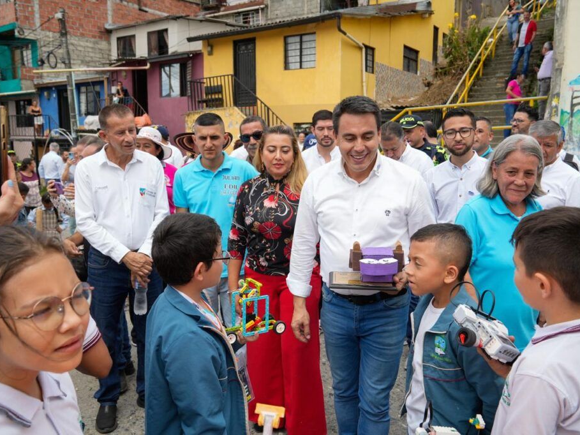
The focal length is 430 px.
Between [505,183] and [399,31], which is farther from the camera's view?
[399,31]

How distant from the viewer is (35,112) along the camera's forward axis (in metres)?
22.3

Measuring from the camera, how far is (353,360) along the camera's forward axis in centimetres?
265

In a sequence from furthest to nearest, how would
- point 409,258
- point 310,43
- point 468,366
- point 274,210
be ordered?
point 310,43
point 274,210
point 409,258
point 468,366

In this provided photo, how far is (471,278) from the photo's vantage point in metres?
2.47

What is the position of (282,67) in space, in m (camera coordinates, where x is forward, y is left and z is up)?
(16.97, 0.27, 5.88)

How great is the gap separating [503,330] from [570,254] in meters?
0.38

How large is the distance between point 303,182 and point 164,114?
1917cm

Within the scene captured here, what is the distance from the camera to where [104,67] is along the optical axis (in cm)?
2289

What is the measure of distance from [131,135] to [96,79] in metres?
22.6

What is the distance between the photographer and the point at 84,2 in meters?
23.7

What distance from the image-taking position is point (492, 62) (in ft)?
49.4

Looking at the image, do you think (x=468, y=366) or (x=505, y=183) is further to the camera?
(x=505, y=183)

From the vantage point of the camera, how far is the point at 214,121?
376cm

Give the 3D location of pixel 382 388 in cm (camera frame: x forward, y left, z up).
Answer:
(249, -53, -98)

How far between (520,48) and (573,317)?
1365 cm

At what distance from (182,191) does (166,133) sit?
7.74ft

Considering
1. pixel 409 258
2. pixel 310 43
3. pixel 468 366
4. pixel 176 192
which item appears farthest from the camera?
pixel 310 43

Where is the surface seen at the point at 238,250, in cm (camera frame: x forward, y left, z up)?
(332, 39, -25)

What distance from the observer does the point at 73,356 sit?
121cm

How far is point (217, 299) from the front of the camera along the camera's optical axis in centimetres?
378

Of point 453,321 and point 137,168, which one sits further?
point 137,168

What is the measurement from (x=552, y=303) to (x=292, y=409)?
6.78ft
